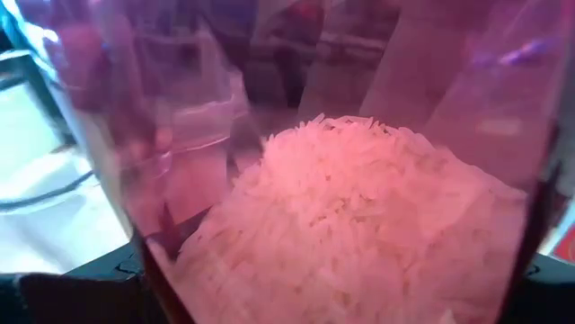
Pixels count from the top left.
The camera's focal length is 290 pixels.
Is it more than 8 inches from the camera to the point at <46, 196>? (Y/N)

Y

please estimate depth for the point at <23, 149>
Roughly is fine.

About 11 inches

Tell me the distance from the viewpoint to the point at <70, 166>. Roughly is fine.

About 12 inches

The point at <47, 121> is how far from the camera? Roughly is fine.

About 12 inches

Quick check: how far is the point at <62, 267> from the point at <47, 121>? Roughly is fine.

About 7 inches

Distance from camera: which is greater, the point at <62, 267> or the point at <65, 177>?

The point at <65, 177>

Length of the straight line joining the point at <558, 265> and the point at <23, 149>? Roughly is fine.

About 15 inches

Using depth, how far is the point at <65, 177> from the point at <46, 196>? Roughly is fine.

About 1 inch

